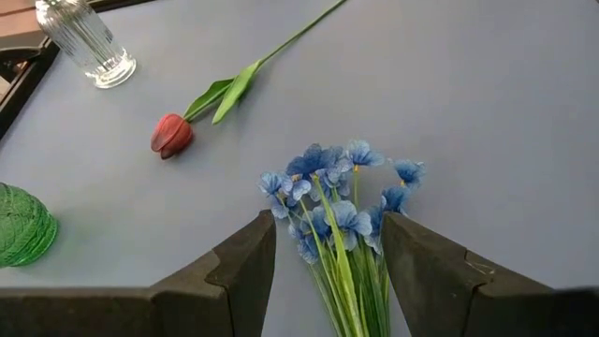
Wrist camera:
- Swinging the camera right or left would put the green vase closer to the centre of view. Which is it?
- Left.
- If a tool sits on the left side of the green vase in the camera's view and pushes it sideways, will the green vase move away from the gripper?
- No.
